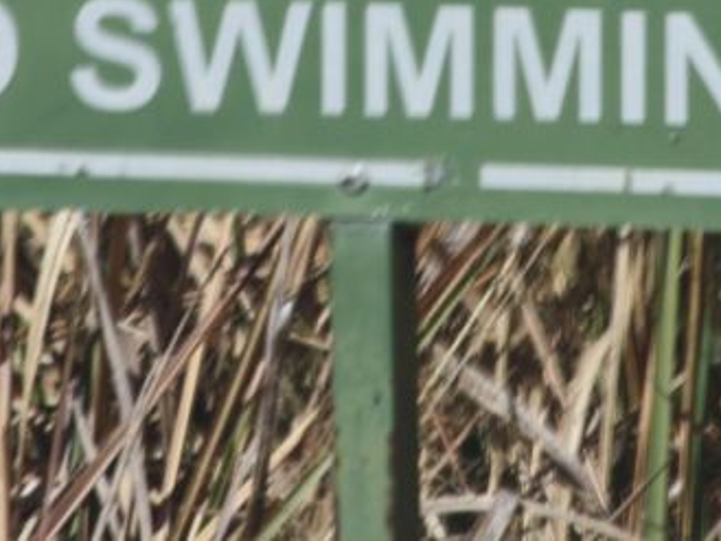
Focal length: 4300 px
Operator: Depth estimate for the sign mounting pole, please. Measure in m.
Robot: 2.72 m
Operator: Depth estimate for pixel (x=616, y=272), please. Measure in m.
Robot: 3.38 m
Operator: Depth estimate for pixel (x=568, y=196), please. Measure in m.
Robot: 2.67 m
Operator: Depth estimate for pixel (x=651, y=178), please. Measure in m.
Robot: 2.67 m
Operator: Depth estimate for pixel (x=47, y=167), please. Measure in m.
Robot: 2.74 m
